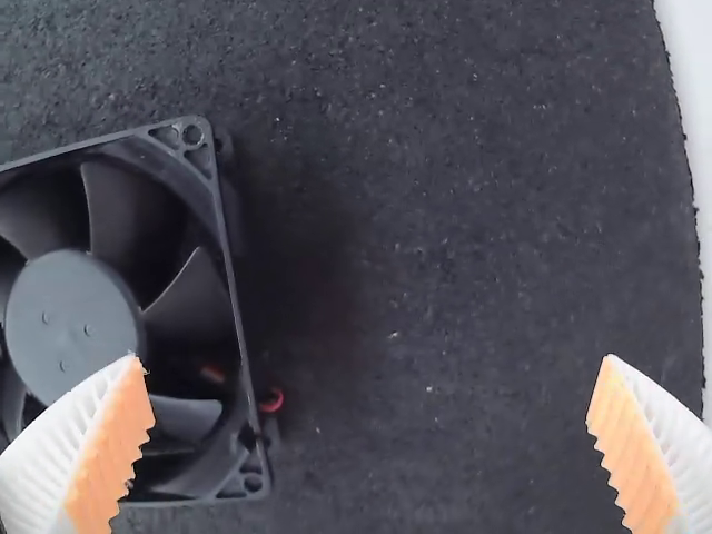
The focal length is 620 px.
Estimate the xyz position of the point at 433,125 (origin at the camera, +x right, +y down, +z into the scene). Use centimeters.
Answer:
(1.9, -4.3, 16.7)

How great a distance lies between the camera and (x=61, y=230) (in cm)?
13.9

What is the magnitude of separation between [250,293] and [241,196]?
0.089 feet

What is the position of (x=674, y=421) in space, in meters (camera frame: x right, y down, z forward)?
(0.062, 0.028, 0.104)

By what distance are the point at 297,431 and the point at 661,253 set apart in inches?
5.01

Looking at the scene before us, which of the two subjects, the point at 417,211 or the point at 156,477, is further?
the point at 417,211

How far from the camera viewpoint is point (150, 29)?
157 millimetres

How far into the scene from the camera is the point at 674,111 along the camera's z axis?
0.561 ft

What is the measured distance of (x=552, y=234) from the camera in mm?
173

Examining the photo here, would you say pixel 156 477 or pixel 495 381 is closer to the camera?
pixel 156 477

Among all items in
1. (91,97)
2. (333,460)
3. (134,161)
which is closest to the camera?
(134,161)

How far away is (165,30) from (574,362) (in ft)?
0.52

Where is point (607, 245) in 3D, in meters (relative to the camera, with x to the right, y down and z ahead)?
(0.075, -0.011, 0.175)

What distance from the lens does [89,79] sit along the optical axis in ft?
0.52

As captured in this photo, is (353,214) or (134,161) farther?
(353,214)

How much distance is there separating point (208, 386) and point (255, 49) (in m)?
0.09

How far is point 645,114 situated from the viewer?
0.558 ft

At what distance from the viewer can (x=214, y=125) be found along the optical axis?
0.16 metres

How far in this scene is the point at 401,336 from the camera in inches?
6.87

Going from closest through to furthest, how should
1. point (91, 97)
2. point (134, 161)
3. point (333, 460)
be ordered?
point (134, 161)
point (91, 97)
point (333, 460)

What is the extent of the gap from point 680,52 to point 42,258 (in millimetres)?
208

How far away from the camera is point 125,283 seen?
0.14 meters

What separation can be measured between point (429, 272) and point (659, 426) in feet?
0.28
